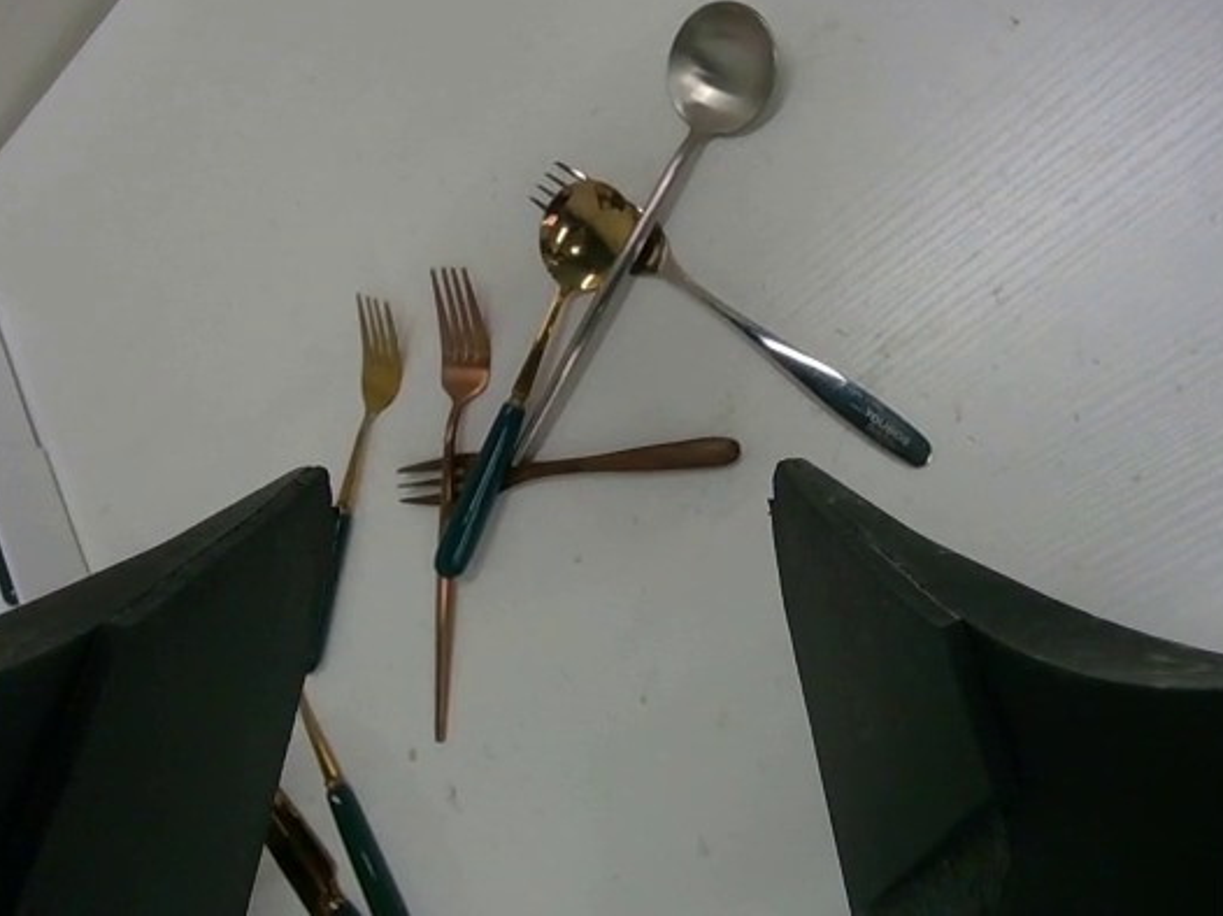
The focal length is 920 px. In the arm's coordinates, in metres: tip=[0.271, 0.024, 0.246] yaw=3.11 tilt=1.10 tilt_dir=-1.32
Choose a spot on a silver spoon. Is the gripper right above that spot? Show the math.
Silver spoon: at (721, 61)
Spot straight below the gripper: (861, 491)
Gap right in the image ~ -0.037 m
Gap up in the image ~ 0.167 m
Image right, in the arm's axes = (cos(yaw), sin(yaw)) = (cos(3.11), sin(3.11)) = (-1.000, 0.032)
Image up, in the arm's axes = (-sin(yaw), cos(yaw)) = (-0.032, -1.000)
Move = gap right * image right + gap up * image up = -0.037 * (-1.000, 0.032) + 0.167 * (-0.032, -1.000) = (0.032, -0.168) m
New position = tip + move = (0.271, 0.024) + (0.032, -0.168) = (0.303, -0.144) m
Length of the move = sqrt(0.032**2 + (-0.168)**2) = 0.171 m
Lined up (within 0.02 m)? 0.171 >= 0.02, so no
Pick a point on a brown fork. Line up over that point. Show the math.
Brown fork: at (463, 324)
Spot straight below the gripper: (861, 491)
Gap right in the image ~ -0.174 m
Gap up in the image ~ 0.080 m
Image right, in the arm's axes = (cos(yaw), sin(yaw)) = (cos(3.11), sin(3.11)) = (-1.000, 0.032)
Image up, in the arm's axes = (-sin(yaw), cos(yaw)) = (-0.032, -1.000)
Move = gap right * image right + gap up * image up = -0.174 * (-1.000, 0.032) + 0.080 * (-0.032, -1.000) = (0.171, -0.086) m
New position = tip + move = (0.271, 0.024) + (0.171, -0.086) = (0.442, -0.062) m
Length of the move = sqrt(0.171**2 + (-0.086)**2) = 0.191 m
Already lined up (within 0.02 m)? 0.191 >= 0.02, so no
